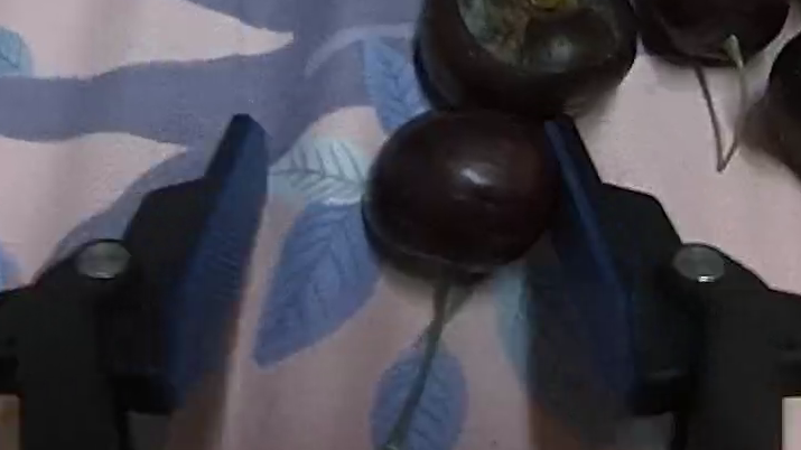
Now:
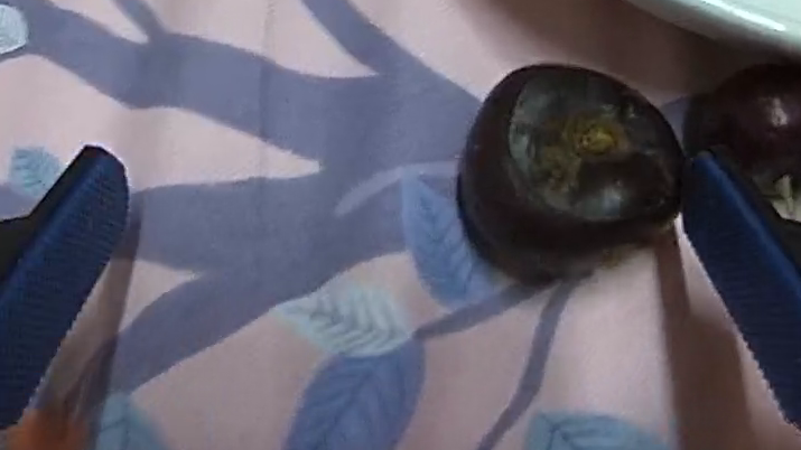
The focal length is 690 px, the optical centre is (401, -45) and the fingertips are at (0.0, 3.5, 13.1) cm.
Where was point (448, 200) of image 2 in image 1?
[406, 59]
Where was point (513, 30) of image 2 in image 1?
out of view
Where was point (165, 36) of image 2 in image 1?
out of view
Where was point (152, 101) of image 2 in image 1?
out of view
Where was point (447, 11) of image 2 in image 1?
out of view
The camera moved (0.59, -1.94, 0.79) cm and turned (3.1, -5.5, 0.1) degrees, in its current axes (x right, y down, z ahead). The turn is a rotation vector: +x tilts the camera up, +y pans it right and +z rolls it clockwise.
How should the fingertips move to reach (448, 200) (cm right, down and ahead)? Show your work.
In image 1: (406, 59)
Lens distortion: too large to triangulate
Estimated depth ≈ 12.8 cm
Right of the camera ≈ 0.9 cm
Down from the camera ≈ 4.8 cm
From the fingertips = (right, down, depth) - fingertips = (0.9, 4.8, 12.8) - (0.0, 3.5, 13.1) = (0.9, 1.3, -0.3) cm
Between the fingers? maybe
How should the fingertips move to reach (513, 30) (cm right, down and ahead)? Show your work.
In image 1: out of view, so can't triangulate
Estimated depth ≈ 15.5 cm
Right of the camera = (x - centre x) · depth / focal length = (513 - 401) · 15.5 / 690 = 2.5 cm
Down from the camera = (y - centre y) · depth / focal length = (30 - (-45)) · 15.5 / 690 = 1.7 cm
From the fingertips = (right, down, depth) - fingertips = (2.5, 1.7, 15.5) - (0.0, 3.5, 13.1) = (2.5, -1.8, 2.4) cm
Between the fingers? no
